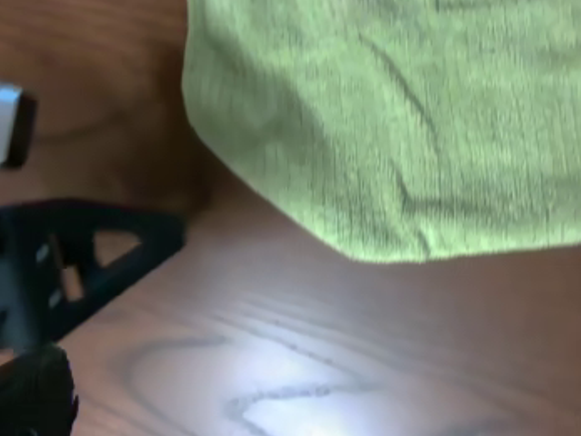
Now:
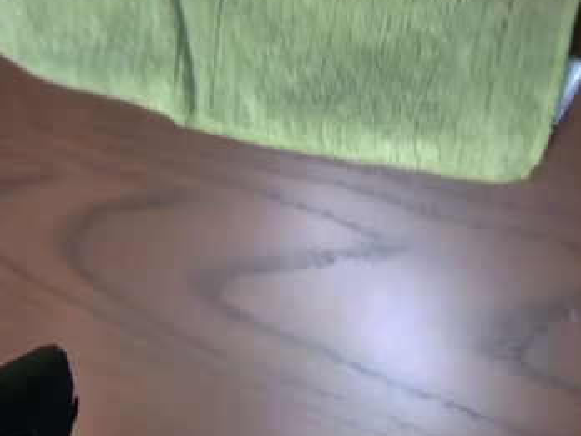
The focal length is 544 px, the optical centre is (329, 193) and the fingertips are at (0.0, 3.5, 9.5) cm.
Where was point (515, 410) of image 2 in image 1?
out of view
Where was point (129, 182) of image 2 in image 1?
[181, 327]
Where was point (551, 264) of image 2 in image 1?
[466, 403]
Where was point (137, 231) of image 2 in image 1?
[184, 363]
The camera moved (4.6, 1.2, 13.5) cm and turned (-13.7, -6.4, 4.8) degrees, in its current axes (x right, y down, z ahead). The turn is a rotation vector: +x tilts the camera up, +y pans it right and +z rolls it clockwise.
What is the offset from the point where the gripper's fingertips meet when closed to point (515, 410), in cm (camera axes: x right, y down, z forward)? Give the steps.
Same point in image 1: out of view, so can't triangulate
Depth by eye ~ 21.1 cm
Right of the camera = (x - centre x) * depth / focal length = (515 - 329) * 21.1 / 544 = 7.2 cm
Down from the camera = (y - centre y) * depth / focal length = (410 - 193) * 21.1 / 544 = 8.4 cm
Offset = (right, down, depth) - fingertips = (7.2, 8.4, 21.1) - (0.0, 3.5, 9.5) = (7.2, 4.9, 11.6) cm
Would the fingertips close on that exact spot? no
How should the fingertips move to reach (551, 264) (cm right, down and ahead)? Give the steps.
Same point in image 1: (466, 403)
Lens distortion: small, but the shift is too small to rely on once the turn is undone
Depth by eye ~ 19.3 cm
Right of the camera = (x - centre x) * depth / focal length = (551 - 329) * 19.3 / 544 = 7.9 cm
Down from the camera = (y - centre y) * depth / focal length = (264 - 193) * 19.3 / 544 = 2.5 cm
Offset = (right, down, depth) - fingertips = (7.9, 2.5, 19.3) - (0.0, 3.5, 9.5) = (7.9, -1.0, 9.8) cm
Would the fingertips close on that exact spot? no
